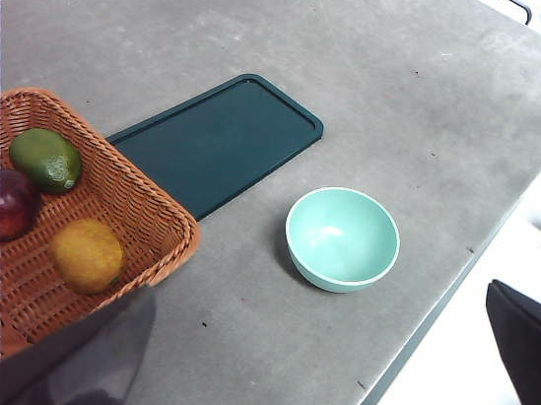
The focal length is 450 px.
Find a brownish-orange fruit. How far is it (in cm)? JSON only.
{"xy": [87, 254], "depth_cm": 39.4}
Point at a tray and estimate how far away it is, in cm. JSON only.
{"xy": [220, 140], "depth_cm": 58.4}
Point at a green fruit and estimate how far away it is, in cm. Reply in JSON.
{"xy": [45, 159], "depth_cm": 44.5}
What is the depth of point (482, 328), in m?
0.48
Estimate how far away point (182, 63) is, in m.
0.68
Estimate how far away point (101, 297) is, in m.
0.42
